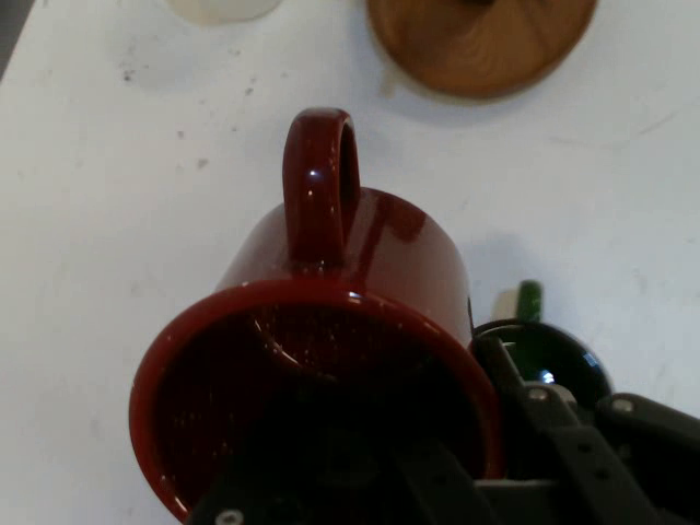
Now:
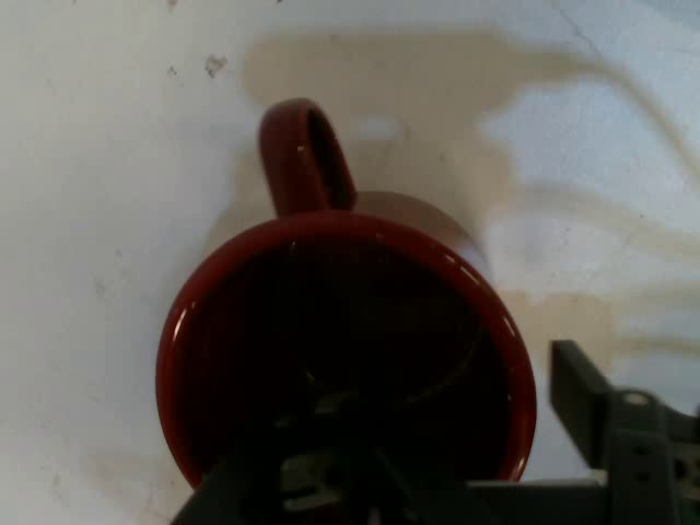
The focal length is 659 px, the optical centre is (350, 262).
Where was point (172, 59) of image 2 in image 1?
[181, 160]
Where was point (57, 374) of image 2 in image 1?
[102, 346]
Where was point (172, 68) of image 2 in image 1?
[181, 165]
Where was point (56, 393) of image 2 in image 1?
[100, 359]
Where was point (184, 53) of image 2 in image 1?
[187, 157]
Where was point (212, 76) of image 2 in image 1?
[201, 166]
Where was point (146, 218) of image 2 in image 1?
[162, 244]
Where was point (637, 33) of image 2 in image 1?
[405, 126]
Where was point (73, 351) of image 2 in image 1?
[114, 330]
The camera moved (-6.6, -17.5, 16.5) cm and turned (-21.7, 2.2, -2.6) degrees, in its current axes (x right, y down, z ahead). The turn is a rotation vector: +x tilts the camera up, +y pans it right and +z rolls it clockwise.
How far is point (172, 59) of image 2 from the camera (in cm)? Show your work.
In image 1: (181, 160)
Lens distortion: small
Without the rotation = (181, 160) rotated by (21.7, -2.2, 2.6) degrees = (138, -139)
Parallax in y = -139 - 59 = -198 px
Pixels from centre = -139 - 262 = -401 px
Depth = (focal length × move down - pixels from centre × move ahead) / parallax = (659 × (-17.5) - (-401) × 16.5) / (-198) = (-11532.5 - (-6616.5)) / (-198) = -4916 / (-198) = 24.8 cm
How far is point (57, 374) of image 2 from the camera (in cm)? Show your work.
In image 1: (102, 346)
Lens distortion: small
Without the rotation = (102, 346) rotated by (21.7, -2.2, 2.6) degrees = (67, 79)
Parallax in y = 79 - 374 = -295 px
Pixels from centre = 79 - 262 = -183 px
Depth = (focal length × move down - pixels from centre × move ahead) / parallax = (659 × (-17.5) - (-183) × 16.5) / (-295) = (-11532.5 - (-3019.5)) / (-295) = -8513 / (-295) = 28.9 cm
